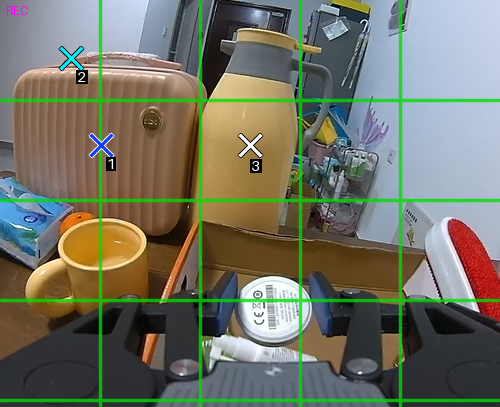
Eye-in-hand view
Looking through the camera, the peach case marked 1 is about 0.366 metres away.
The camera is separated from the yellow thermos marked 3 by 0.371 metres.
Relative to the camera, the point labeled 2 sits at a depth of 0.392 metres.
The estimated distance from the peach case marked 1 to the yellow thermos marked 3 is 0.200 metres.
